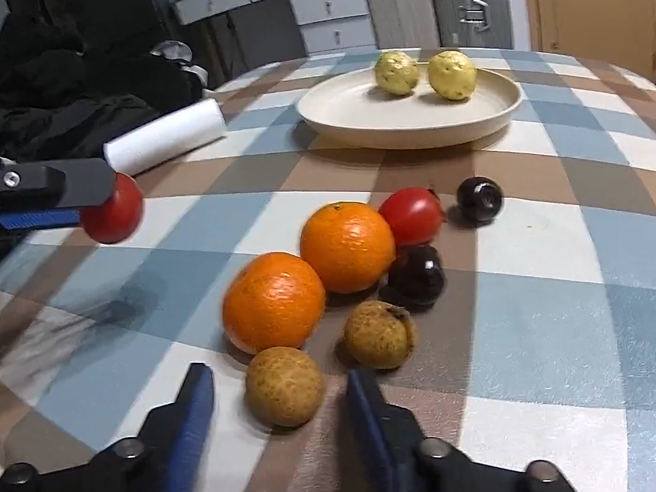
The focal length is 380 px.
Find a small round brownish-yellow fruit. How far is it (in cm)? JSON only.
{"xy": [285, 385], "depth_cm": 12.5}
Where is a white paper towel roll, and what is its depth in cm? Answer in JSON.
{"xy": [167, 142], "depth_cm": 37.2}
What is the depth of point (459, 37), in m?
1.362
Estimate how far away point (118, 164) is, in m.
0.366
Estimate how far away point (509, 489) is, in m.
0.066
